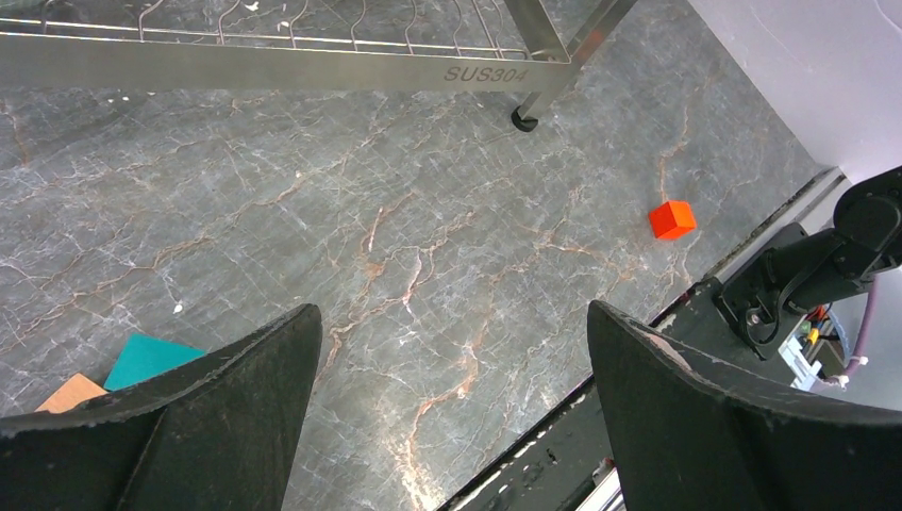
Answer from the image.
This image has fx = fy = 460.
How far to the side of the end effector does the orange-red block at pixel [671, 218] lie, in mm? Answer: 187 millimeters right
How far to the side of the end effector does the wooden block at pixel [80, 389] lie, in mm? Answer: 152 millimeters left
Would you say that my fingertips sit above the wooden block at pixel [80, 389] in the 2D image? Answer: yes
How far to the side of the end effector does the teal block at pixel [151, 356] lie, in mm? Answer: 132 millimeters left
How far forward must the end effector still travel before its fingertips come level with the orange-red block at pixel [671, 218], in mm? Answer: 194 millimeters
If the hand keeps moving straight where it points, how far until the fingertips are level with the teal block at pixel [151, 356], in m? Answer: 0.014 meters
